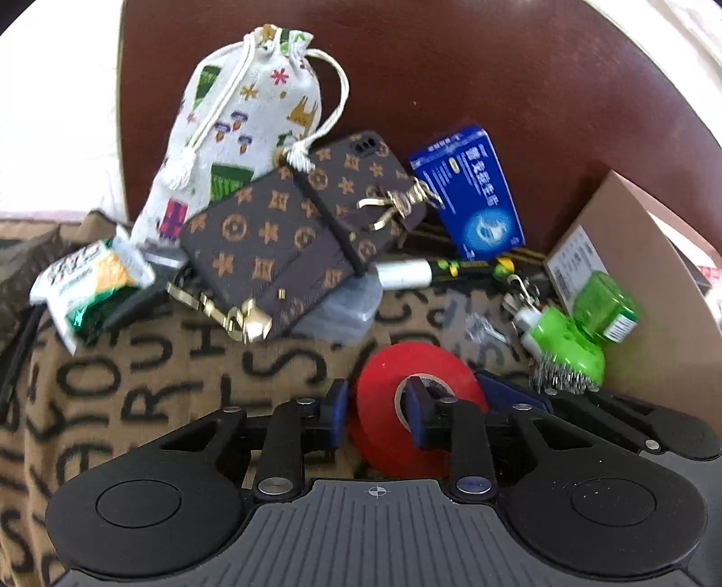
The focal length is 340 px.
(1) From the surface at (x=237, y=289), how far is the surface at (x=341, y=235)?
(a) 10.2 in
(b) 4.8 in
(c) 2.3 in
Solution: c
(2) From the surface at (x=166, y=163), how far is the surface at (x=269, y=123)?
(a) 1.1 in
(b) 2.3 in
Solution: b
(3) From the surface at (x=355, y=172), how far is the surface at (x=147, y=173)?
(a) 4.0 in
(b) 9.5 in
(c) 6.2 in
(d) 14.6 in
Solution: c
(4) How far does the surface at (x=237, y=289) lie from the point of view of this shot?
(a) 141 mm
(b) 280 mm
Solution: a
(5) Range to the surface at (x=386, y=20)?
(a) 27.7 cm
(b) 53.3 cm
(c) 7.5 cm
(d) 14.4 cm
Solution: d
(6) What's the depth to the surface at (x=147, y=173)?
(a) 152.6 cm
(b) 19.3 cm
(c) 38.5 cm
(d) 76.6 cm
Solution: b
